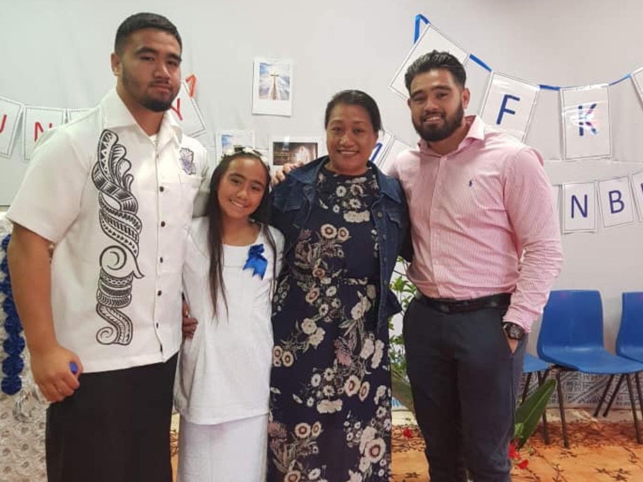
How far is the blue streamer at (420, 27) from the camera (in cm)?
294.3
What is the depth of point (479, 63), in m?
3.027
